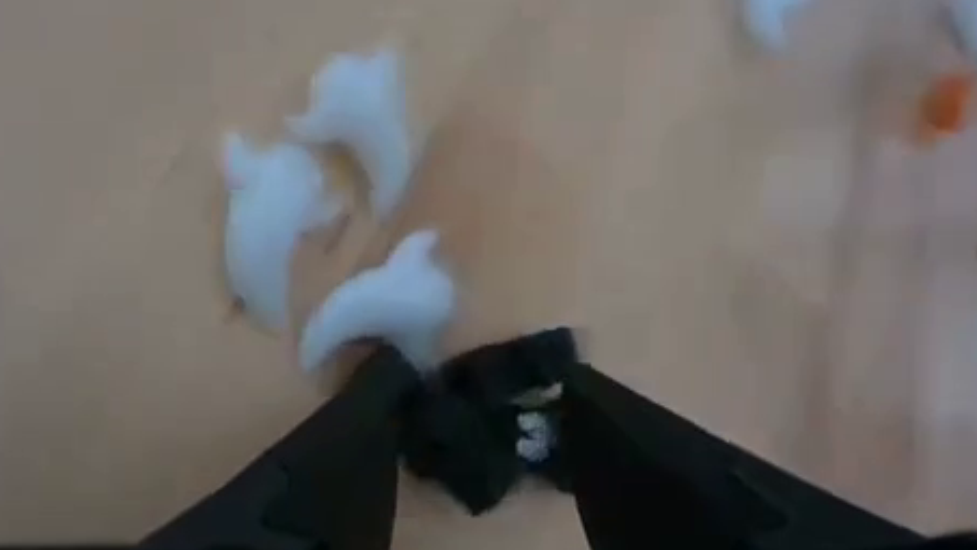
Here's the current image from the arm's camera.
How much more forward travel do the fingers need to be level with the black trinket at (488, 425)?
Approximately 1.5 cm.
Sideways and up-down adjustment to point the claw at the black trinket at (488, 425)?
Move the gripper 0.2 cm to the right and 1.5 cm down.
